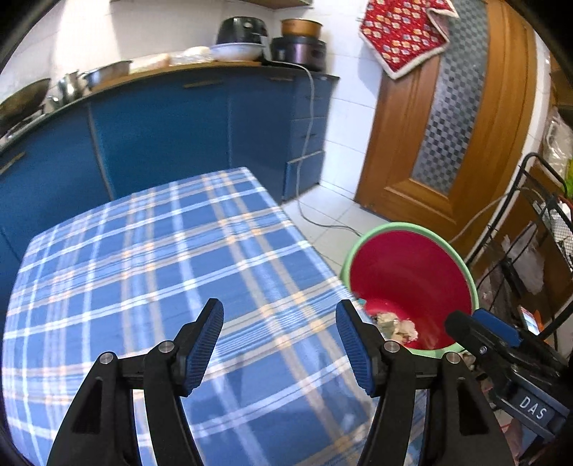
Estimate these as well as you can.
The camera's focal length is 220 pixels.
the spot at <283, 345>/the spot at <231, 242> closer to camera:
the spot at <283, 345>
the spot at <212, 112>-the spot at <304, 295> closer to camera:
the spot at <304, 295>
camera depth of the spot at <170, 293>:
225 millimeters
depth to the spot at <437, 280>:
359 millimeters
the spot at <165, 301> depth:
217 millimeters
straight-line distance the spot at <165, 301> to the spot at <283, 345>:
137 millimeters
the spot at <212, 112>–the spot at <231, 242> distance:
587 millimeters
